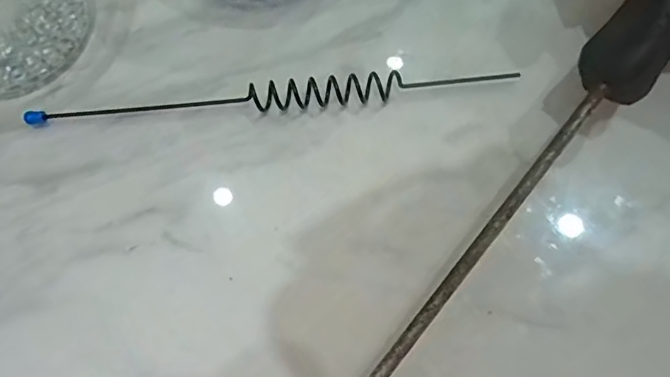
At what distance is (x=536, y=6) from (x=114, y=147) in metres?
0.184

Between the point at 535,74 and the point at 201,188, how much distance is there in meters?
0.139

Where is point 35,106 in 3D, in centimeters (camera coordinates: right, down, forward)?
(-12.3, -3.4, 21.4)

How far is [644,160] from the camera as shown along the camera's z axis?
194 millimetres

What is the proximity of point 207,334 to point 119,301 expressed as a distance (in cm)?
3.5

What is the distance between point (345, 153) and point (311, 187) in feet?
0.062

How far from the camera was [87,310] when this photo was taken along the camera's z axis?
0.616ft

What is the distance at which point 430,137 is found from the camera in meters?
0.204

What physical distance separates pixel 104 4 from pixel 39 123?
0.062 metres

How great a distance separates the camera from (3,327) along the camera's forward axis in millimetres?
188

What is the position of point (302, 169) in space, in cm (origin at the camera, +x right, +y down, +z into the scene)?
(-1.3, -0.8, 20.2)

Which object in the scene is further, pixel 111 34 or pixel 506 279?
pixel 111 34

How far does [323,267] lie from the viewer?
188 mm

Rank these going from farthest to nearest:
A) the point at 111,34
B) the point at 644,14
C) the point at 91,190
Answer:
the point at 111,34 > the point at 91,190 > the point at 644,14

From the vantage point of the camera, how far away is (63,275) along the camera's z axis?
0.193m

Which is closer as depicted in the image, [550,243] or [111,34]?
[550,243]

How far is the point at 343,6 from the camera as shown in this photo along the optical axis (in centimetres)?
22.5

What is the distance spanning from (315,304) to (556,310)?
3.26 inches

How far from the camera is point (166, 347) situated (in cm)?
18.3

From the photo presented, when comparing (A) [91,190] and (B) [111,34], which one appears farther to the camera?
(B) [111,34]

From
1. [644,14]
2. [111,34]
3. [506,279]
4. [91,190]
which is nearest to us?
[644,14]

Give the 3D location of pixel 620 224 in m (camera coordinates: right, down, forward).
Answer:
(0.101, 0.013, 0.186)

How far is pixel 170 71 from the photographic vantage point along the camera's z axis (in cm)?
21.9
